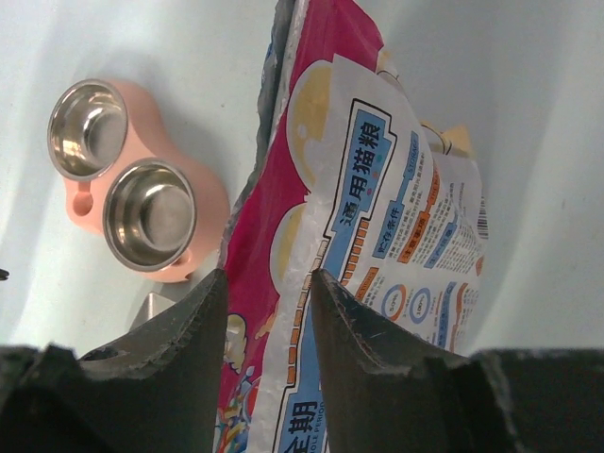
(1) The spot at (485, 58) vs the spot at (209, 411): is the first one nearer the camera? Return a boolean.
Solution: false
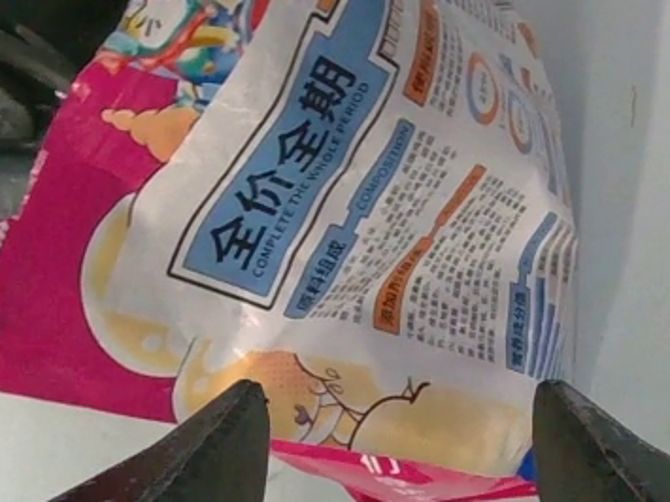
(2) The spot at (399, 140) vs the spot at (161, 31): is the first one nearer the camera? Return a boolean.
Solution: false
